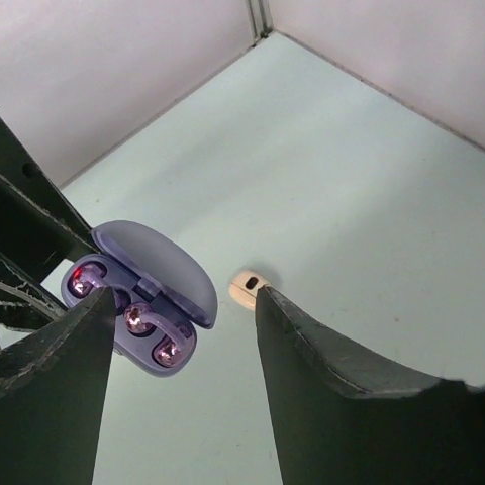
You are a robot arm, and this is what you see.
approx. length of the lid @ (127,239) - 5.4 cm
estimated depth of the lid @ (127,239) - 17.0 cm
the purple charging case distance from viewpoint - 16.7 cm
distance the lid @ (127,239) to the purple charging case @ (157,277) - 1.9 cm
